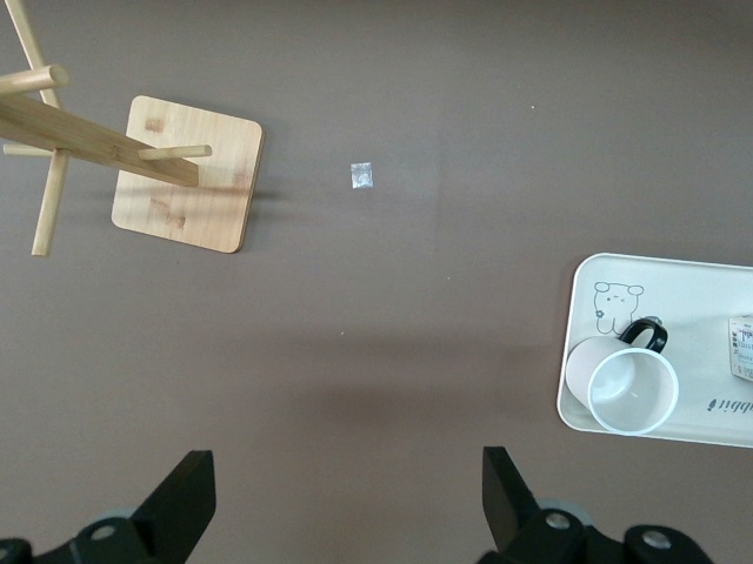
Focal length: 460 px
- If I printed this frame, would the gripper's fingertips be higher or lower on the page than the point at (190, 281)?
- In the frame, the gripper's fingertips appear lower than the point at (190, 281).
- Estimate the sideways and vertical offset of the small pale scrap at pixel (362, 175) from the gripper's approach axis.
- Move the gripper 0.011 metres left and 0.162 metres up.
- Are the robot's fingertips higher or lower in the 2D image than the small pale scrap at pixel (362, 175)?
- The robot's fingertips are lower in the 2D image.
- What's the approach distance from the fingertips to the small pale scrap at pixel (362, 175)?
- Still 0.397 metres.
